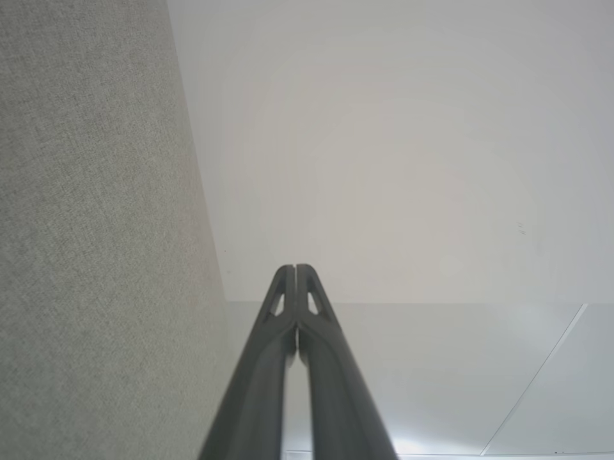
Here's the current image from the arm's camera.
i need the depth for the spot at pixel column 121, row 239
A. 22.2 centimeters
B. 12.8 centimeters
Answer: A
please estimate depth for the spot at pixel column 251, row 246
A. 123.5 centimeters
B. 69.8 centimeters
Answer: B
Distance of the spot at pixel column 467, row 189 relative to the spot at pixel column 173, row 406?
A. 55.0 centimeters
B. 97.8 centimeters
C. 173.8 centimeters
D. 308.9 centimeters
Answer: A
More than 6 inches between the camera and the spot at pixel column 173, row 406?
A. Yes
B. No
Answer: A
